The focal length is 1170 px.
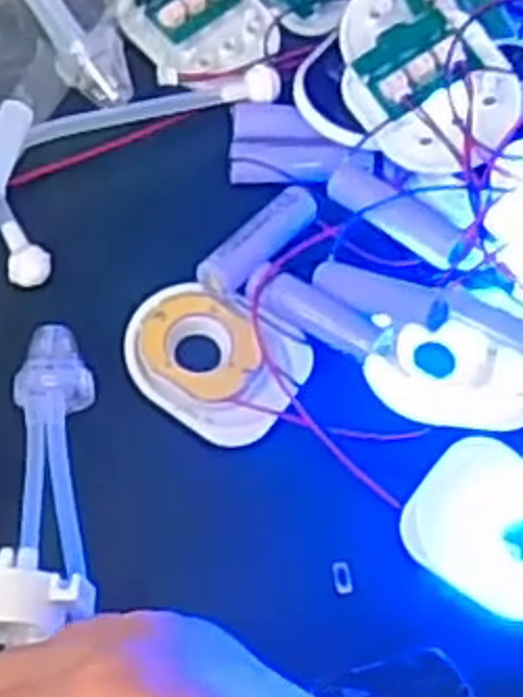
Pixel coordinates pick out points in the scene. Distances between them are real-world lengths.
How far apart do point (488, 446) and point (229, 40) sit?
0.589 feet

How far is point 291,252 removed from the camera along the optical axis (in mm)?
398

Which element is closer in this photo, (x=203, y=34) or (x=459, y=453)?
(x=459, y=453)

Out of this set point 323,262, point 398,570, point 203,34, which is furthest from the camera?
point 203,34

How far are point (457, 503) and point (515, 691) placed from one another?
59 mm

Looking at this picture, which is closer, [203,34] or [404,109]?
[404,109]

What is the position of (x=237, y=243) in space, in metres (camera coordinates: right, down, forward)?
(-0.008, -0.034, 0.392)

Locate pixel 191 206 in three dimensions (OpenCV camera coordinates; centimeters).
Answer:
(-2.5, -5.0, 41.8)

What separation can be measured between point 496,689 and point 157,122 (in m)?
0.226

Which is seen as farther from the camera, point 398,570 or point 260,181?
point 260,181

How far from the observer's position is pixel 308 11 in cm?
45.1

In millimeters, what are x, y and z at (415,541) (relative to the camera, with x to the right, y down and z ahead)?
(47, 59, 363)

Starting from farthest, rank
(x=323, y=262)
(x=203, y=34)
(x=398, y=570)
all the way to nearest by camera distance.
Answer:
(x=203, y=34), (x=323, y=262), (x=398, y=570)

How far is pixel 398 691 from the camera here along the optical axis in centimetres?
34.3

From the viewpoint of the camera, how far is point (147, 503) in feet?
1.175

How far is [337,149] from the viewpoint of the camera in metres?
0.408

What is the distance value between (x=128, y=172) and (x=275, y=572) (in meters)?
0.156

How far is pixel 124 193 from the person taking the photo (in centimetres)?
41.9

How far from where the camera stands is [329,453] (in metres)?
0.373

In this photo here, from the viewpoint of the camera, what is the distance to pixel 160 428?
1.218 feet

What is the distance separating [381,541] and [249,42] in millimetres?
195

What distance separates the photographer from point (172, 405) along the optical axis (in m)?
0.375

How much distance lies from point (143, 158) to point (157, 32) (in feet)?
0.159
